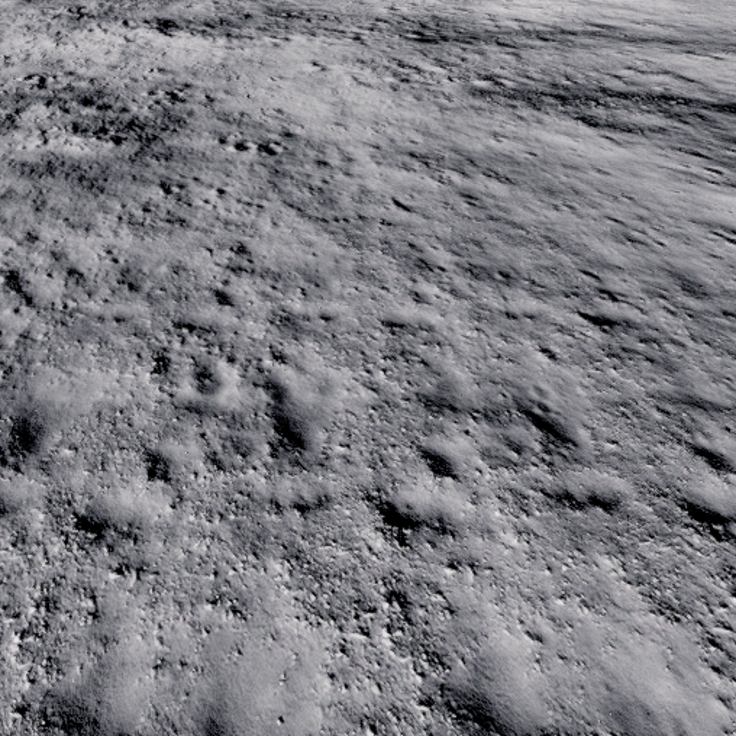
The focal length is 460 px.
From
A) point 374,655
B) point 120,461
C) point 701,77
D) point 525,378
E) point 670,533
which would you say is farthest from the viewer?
point 701,77

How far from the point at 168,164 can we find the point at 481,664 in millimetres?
16098

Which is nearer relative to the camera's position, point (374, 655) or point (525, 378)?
point (374, 655)

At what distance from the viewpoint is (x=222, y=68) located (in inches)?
964

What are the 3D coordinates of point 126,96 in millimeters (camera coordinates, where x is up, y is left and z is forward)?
(12245, 10815, 20916)

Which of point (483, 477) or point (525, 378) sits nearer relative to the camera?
point (483, 477)

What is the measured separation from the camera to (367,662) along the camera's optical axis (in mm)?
5122

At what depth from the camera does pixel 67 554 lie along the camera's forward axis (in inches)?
240

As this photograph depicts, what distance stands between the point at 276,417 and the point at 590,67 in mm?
27193

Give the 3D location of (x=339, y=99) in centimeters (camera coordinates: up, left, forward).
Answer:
(1193, 122, 2027)

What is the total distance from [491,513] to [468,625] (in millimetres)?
1448

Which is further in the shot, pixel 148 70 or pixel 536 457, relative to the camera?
pixel 148 70

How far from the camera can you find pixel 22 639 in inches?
213

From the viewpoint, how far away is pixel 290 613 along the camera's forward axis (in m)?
5.50

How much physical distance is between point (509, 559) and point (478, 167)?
12654 mm

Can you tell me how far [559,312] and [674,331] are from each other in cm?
216

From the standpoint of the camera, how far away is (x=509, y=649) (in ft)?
16.9

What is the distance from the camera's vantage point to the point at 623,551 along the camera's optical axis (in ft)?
19.2

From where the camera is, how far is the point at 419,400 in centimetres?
774

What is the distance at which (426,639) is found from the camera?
5.26 metres

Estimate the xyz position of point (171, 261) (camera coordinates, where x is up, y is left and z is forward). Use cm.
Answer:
(251, 458, 1098)

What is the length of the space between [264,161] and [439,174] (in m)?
5.80

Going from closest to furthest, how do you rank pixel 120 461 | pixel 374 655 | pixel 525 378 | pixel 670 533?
pixel 374 655, pixel 670 533, pixel 120 461, pixel 525 378
